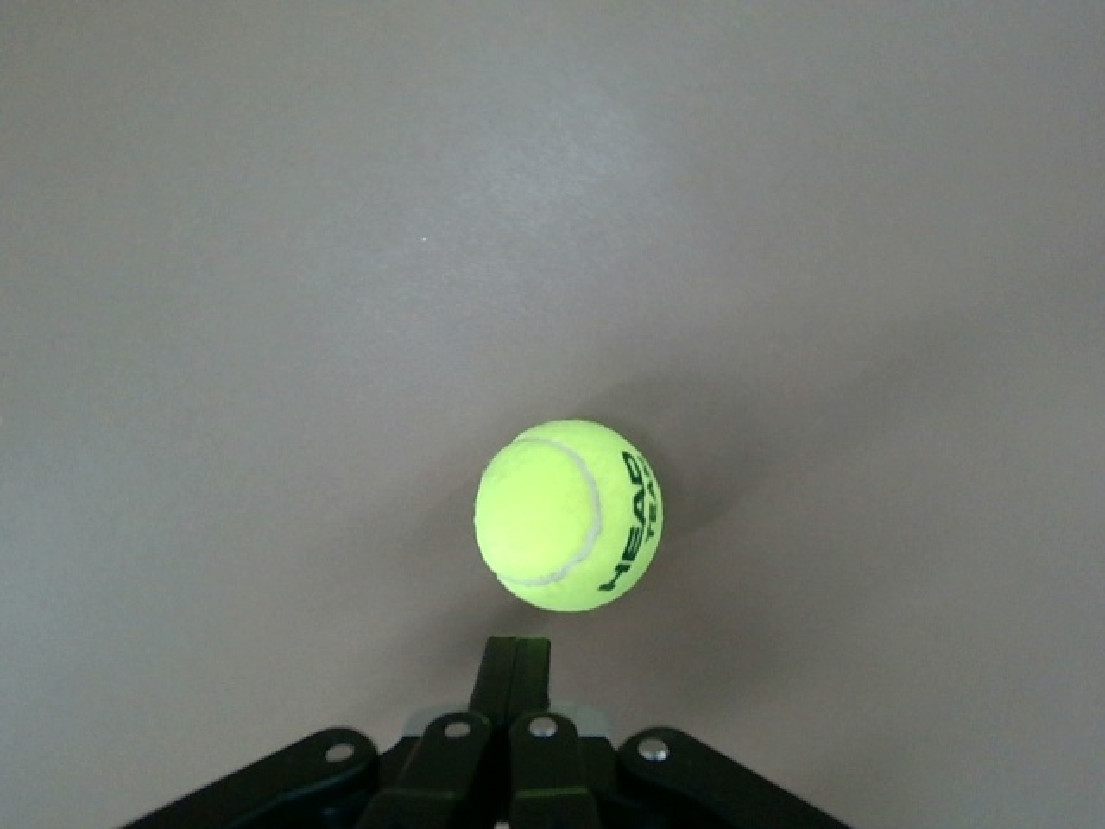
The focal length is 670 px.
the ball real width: 65 mm
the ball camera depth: 215 mm
